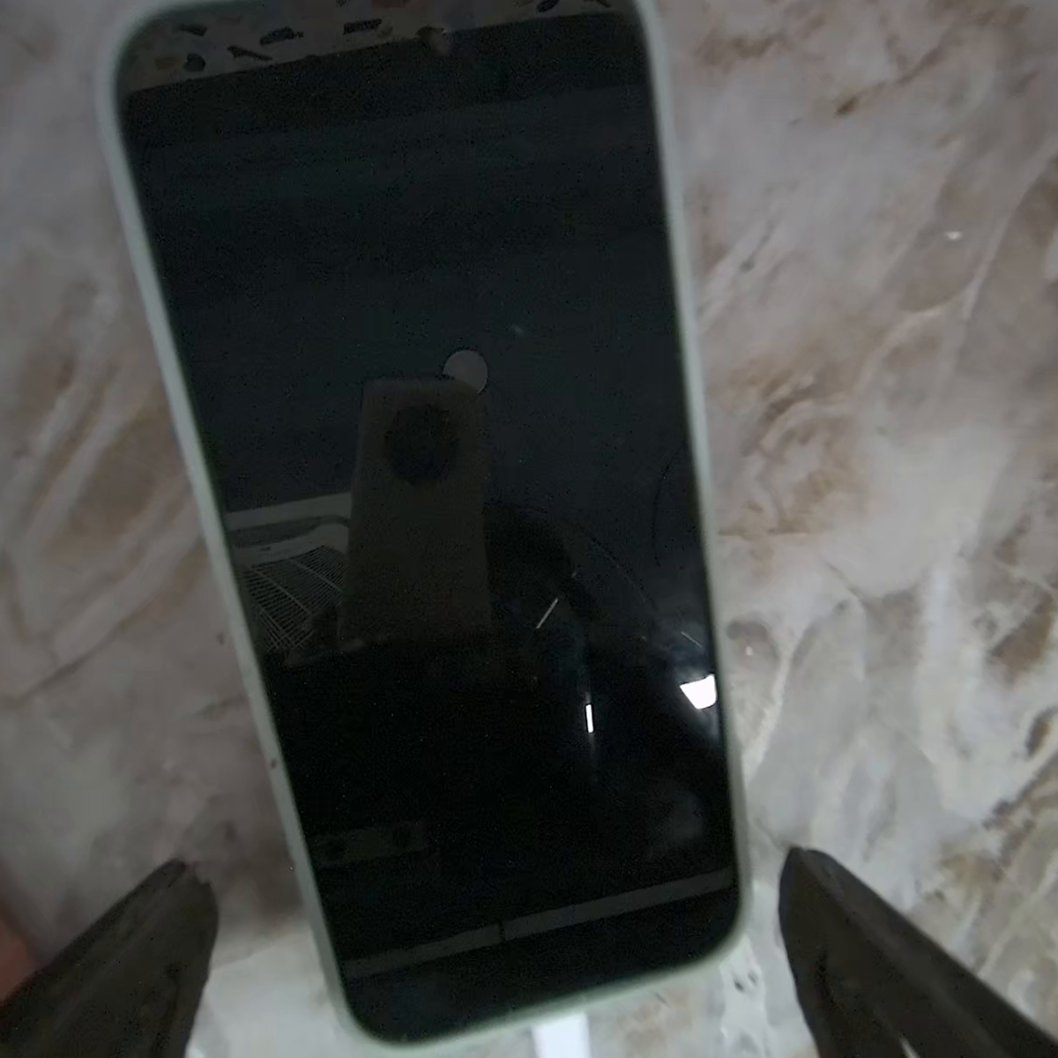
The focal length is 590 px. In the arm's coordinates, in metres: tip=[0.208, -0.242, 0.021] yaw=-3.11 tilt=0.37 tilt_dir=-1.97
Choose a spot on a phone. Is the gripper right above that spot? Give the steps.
Phone: at (396, 189)
Where the gripper would land: (496, 881)
Offset right in the picture ≈ -0.013 m
Offset up in the picture ≈ 0.096 m
Picture right, in the arm's axes = (cos(yaw), sin(yaw)) = (cos(-3.11), sin(-3.11)) = (-1.000, -0.032)
Picture up, in the arm's axes = (-sin(yaw), cos(yaw)) = (0.032, -1.000)
Move = offset right × picture right + offset up × picture up = -0.013 × (-1.000, -0.032) + 0.096 × (0.032, -1.000) = (0.016, -0.096) m
Goal = tip + move = (0.208, -0.242) + (0.016, -0.096) = (0.224, -0.338) m
Distance to move = √(0.016² + (-0.096)²) = 0.097 m
Lined up (within 0.02 m)? 0.097 ≥ 0.02, so no
